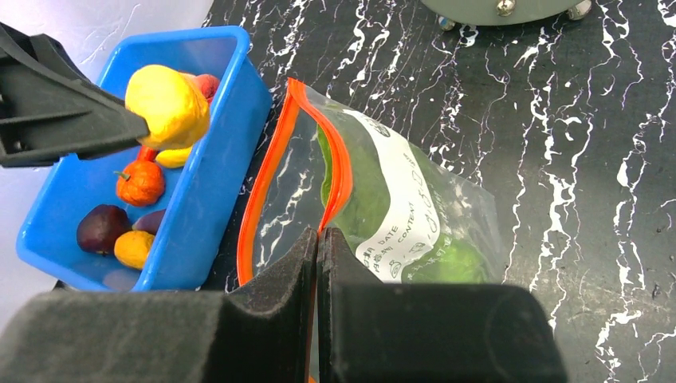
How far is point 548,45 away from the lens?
42.1 centimetres

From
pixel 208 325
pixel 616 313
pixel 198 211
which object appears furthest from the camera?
pixel 198 211

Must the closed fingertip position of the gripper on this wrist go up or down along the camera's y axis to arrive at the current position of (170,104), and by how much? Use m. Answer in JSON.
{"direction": "up", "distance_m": 0.079}

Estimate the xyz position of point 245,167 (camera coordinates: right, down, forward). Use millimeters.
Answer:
(-143, -43, 534)

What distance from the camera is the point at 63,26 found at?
55.8cm

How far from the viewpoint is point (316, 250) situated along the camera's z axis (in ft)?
0.44

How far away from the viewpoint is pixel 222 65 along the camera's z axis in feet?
1.79

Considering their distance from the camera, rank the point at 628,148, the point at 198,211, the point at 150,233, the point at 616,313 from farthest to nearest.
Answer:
the point at 150,233 > the point at 198,211 > the point at 628,148 > the point at 616,313

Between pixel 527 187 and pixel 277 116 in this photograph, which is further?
pixel 277 116

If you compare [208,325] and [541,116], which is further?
[541,116]

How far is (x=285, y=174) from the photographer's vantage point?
0.51 m

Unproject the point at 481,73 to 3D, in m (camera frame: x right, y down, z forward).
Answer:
(0.185, -0.158, 0.444)

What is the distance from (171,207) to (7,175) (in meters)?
0.35

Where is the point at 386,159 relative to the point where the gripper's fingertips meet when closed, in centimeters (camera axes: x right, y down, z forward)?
(3.4, -3.6, 3.8)

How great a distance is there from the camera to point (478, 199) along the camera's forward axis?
1.269 ft

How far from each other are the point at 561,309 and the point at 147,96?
39.8cm

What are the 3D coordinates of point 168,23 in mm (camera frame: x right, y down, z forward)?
(-349, -353, 705)

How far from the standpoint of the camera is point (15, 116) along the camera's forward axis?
0.696ft

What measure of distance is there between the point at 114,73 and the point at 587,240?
2.348 ft

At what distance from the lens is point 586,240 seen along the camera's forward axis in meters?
0.34

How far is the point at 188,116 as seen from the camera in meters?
0.24

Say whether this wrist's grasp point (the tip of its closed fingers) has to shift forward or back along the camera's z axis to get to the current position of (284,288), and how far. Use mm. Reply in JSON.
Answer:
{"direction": "back", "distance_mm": 66}

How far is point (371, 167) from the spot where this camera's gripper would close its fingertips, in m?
0.05

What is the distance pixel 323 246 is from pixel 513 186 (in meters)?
0.33

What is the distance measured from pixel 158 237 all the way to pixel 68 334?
40.4 cm

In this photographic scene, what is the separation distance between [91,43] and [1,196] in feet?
0.95

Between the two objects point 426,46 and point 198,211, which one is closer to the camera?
point 198,211
